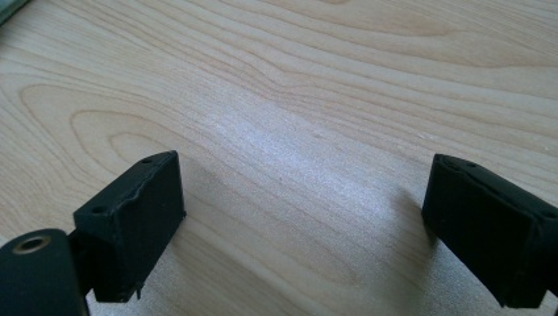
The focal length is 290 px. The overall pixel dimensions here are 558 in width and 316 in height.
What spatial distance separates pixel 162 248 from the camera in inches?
2.99

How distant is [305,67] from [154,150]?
0.241ft

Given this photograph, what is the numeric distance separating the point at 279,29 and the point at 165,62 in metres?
0.057

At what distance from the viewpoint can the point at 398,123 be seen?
116 mm

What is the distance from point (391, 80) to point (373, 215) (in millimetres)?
63

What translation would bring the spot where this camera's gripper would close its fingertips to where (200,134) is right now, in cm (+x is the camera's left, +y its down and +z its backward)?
(4.0, -1.6, -0.1)

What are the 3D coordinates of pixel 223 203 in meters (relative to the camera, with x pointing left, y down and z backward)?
(0.019, 0.016, -0.100)

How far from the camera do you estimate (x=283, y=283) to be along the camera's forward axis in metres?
0.089

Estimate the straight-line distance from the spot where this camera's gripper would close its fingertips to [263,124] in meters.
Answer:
0.025

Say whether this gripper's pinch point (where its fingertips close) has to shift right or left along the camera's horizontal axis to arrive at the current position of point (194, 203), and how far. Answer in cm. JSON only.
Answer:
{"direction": "left", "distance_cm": 3.8}

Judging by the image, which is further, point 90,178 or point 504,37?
point 504,37

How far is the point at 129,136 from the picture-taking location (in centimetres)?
11.3

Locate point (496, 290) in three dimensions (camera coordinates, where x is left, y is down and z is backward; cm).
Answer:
(-5.0, 3.0, -6.5)

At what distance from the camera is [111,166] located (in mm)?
107

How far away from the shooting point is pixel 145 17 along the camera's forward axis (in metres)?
0.144

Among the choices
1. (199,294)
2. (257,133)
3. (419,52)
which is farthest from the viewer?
(419,52)

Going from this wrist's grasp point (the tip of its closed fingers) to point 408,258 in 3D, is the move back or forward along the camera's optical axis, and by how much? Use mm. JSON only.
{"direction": "back", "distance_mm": 20}

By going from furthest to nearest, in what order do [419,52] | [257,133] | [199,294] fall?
[419,52] → [257,133] → [199,294]

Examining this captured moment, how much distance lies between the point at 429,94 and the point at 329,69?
0.145 feet

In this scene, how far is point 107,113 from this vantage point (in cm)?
11.8

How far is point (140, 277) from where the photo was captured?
6.6 cm

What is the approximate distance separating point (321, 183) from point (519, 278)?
0.192 feet

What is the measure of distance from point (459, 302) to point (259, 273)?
6.2 cm

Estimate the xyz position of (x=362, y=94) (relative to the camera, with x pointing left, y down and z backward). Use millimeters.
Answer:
(-36, -27, -122)

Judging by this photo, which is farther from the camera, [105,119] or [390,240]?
[105,119]

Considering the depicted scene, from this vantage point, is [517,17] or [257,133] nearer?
[257,133]

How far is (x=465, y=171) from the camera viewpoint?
74 mm
